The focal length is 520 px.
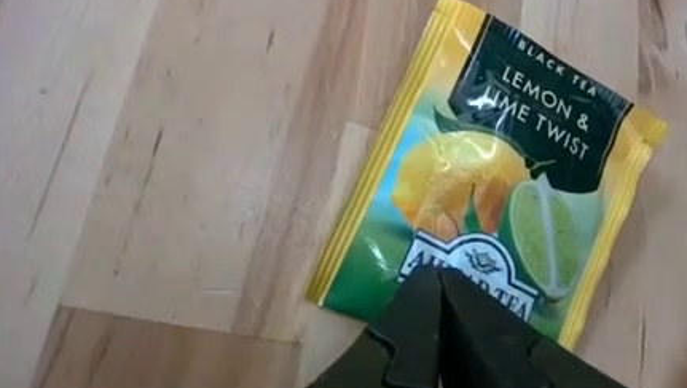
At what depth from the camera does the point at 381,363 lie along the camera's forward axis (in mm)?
65

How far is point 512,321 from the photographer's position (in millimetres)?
75

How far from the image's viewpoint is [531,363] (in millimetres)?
63

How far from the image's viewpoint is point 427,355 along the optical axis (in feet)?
0.220

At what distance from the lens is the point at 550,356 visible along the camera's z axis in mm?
64

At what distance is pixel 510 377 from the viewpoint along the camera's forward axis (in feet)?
0.199

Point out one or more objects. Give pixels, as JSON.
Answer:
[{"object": "yellow-green tea sachet", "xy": [498, 176]}]

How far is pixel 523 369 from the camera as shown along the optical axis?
6.2 cm
